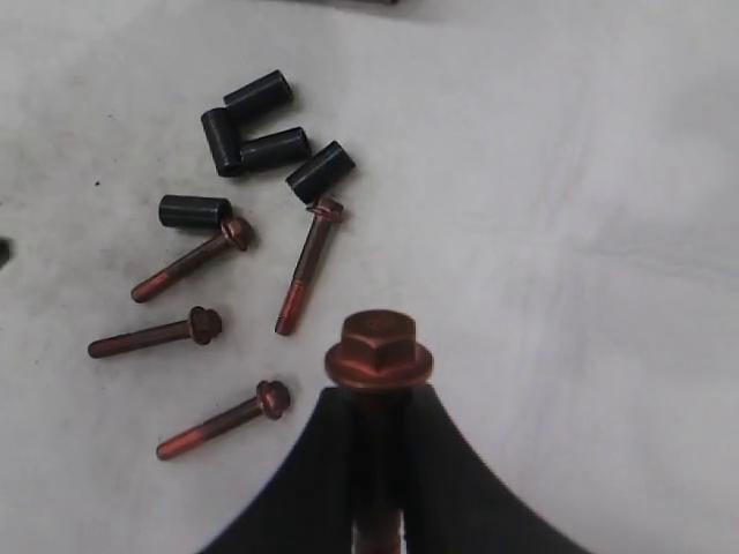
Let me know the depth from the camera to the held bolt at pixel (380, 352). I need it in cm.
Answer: ~9.3 centimetres
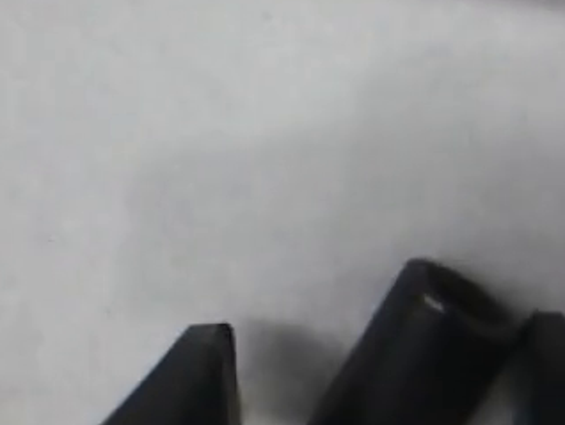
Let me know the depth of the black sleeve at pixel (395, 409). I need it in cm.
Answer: ~11.4 centimetres
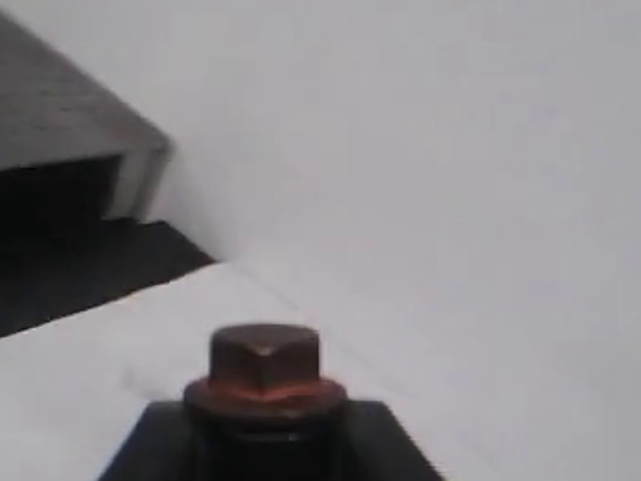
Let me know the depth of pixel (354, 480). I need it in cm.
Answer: ~9.9 centimetres
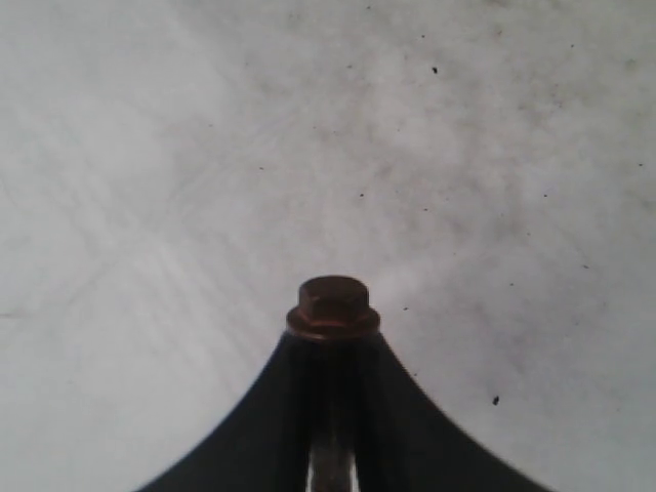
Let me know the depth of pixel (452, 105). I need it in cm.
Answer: ~22.0 centimetres
